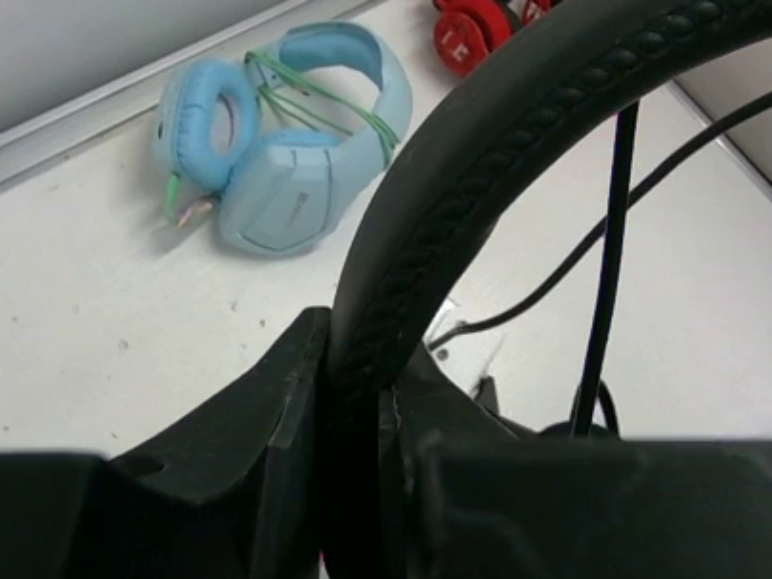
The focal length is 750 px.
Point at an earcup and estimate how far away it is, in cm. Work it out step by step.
Pixel: (474, 23)
Endpoints: (438, 54), (500, 3)
Size in the image = sqrt((500 - 438)**2 + (54 - 3)**2) = 80 px
Actual size ~ 7.5 cm
Distance = focal length * actual size / size in the image = 750 * 7.5 / 80 = 70.3 cm
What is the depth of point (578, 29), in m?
0.095
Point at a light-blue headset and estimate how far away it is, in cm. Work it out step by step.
Pixel: (287, 184)
Endpoints: (173, 181), (410, 101)
Size in the image = sqrt((410 - 173)**2 + (181 - 101)**2) = 250 px
Actual size ~ 19.6 cm
Distance = focal length * actual size / size in the image = 750 * 19.6 / 250 = 58.8 cm
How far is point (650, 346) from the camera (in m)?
0.701
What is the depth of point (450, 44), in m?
0.719
